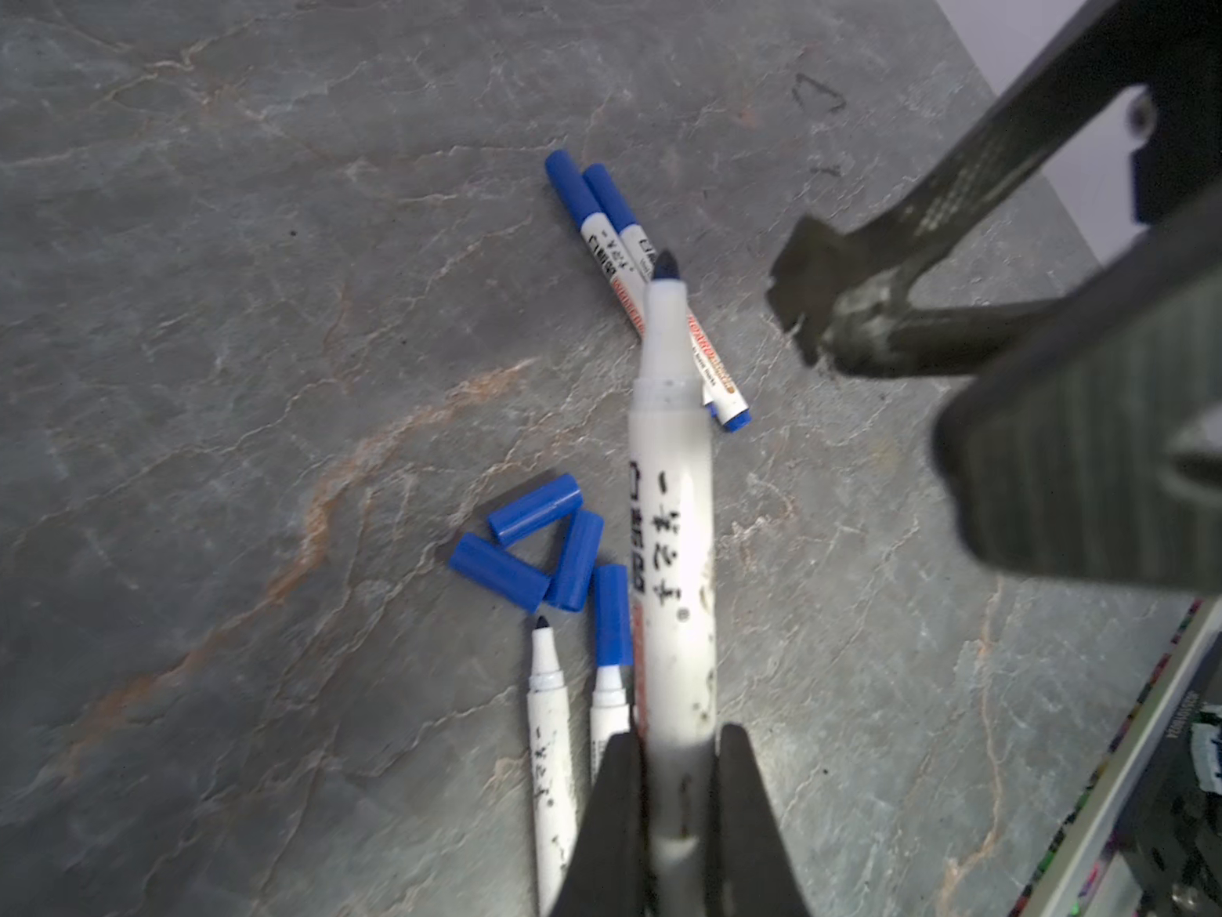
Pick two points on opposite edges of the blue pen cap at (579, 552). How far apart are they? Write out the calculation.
Real size ≈ 3.5 cm
Opposite edges: (562, 609), (593, 512)
Apparent size = √((593 - 562)² + (609 - 512)²) = 102 px
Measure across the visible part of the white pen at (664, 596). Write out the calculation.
Real size ≈ 1.3 cm
Opposite edges: (631, 597), (713, 595)
Apparent size = √((713 - 631)² + (597 - 595)²) = 82 px
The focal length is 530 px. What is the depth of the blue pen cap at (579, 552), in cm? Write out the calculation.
Distance = focal length · real size / apparent size = 530 · 3.5 / 102 = 18.2 cm
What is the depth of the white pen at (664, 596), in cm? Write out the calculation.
Distance = focal length · real size / apparent size = 530 · 1.3 / 82 = 8.4 cm
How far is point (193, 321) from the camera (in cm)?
18.0
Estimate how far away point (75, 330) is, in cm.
16.7
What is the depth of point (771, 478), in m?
0.25
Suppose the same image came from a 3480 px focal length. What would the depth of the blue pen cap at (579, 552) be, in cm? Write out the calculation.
Distance = focal length · real size / apparent size = 3480 · 3.5 / 102 = 119.4 cm
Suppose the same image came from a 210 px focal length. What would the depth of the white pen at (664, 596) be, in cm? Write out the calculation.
Distance = focal length · real size / apparent size = 210 · 1.3 / 82 = 3.3 cm
